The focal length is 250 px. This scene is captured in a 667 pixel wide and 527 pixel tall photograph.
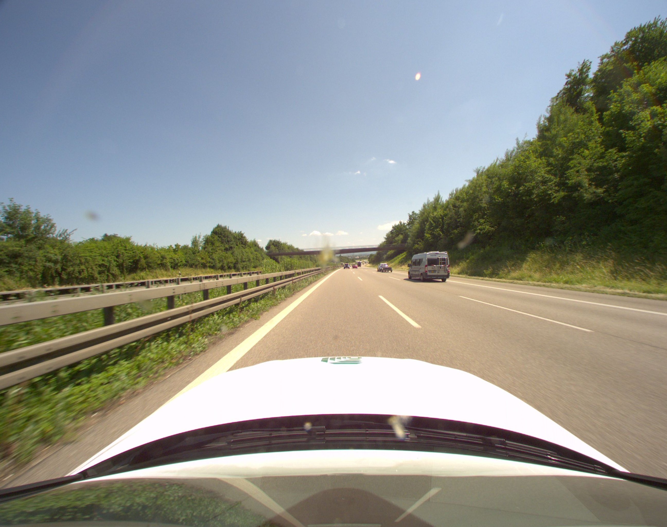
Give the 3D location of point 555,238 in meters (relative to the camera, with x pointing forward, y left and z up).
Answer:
(22.35, -19.44, 2.11)

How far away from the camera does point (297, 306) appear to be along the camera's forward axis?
881 centimetres

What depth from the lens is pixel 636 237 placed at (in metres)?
16.2

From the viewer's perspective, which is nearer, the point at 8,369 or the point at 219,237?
the point at 8,369

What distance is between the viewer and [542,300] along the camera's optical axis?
31.9ft

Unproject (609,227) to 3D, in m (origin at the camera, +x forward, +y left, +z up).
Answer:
(19.12, -20.79, 2.60)

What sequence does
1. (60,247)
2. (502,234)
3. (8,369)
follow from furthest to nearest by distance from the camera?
(502,234), (60,247), (8,369)

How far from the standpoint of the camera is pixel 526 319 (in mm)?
6558

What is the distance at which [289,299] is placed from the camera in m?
10.9

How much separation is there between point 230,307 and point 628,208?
88.2 ft

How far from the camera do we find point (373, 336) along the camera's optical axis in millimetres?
5095

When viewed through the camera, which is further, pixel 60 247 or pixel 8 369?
pixel 60 247

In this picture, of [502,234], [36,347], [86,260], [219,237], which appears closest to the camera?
[36,347]

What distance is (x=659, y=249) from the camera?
1381cm

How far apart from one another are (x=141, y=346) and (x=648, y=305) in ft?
47.6

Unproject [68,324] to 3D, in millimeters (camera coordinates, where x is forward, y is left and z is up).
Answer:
(4278, 4619, -1063)

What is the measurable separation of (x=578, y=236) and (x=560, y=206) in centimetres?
388

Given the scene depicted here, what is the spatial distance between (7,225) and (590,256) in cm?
4518

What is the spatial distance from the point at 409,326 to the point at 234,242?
60547mm

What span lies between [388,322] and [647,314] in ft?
24.3

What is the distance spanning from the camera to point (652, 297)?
33.9ft

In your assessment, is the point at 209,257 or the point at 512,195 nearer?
the point at 512,195

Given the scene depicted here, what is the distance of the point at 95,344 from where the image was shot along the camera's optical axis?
3.09m
